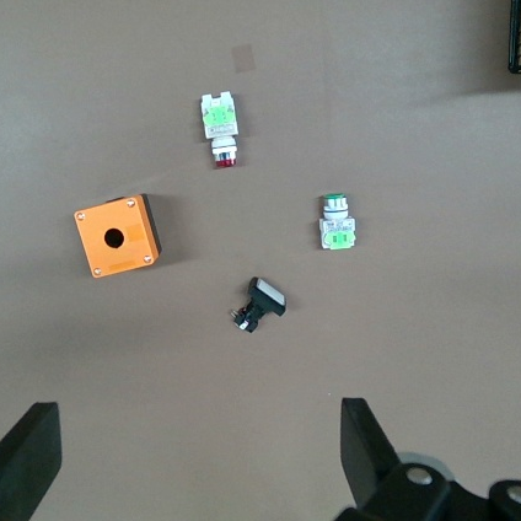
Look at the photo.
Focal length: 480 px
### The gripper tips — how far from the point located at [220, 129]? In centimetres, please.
41.6

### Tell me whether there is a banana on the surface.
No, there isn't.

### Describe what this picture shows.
An orange box with a round dark hole, two small white parts with light green sections, and a small black part lie on a plain grey-brown surface, with dark gripper parts at the bottom edge.

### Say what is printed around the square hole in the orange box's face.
The hole in the orange box's face is round, not square, and no printing is visible around it.

